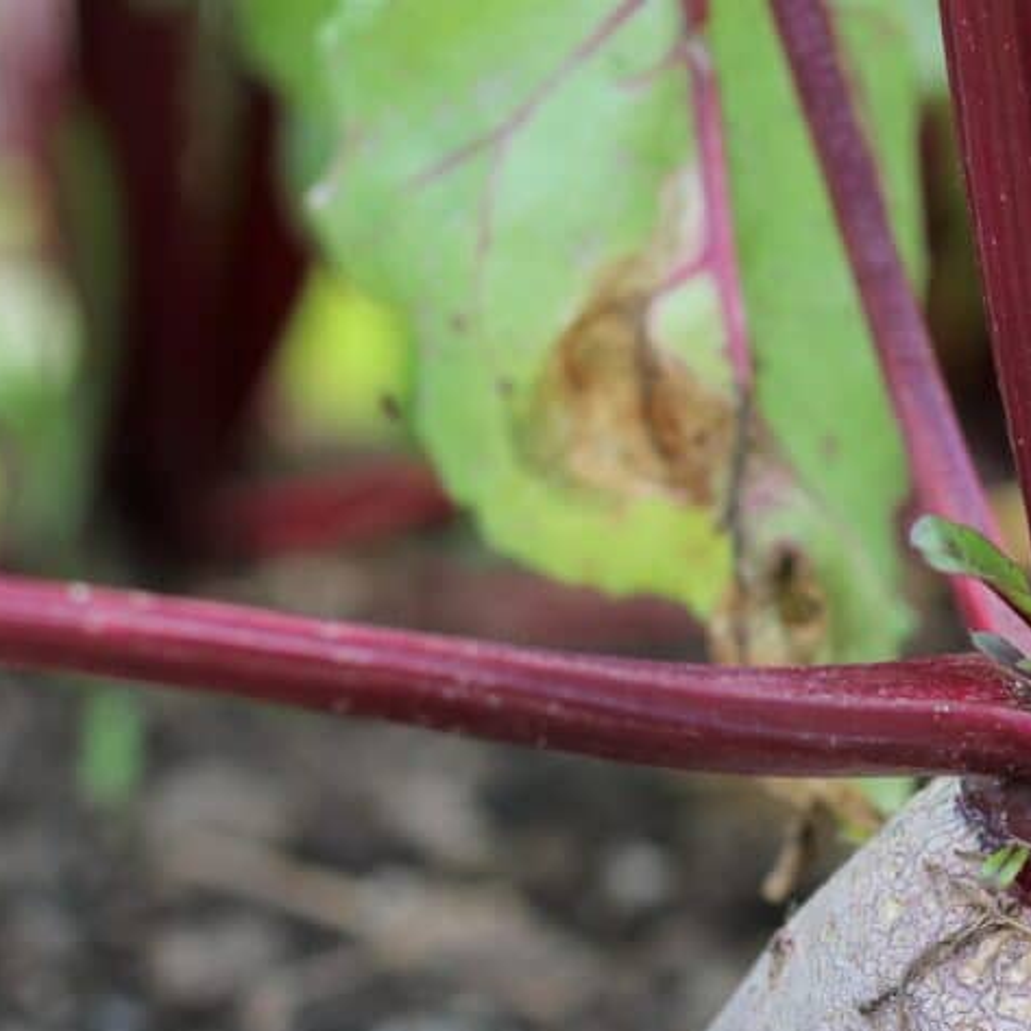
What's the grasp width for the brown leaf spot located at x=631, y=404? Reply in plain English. Side to side, the width of the brown leaf spot located at x=631, y=404 is about 1.8 centimeters.
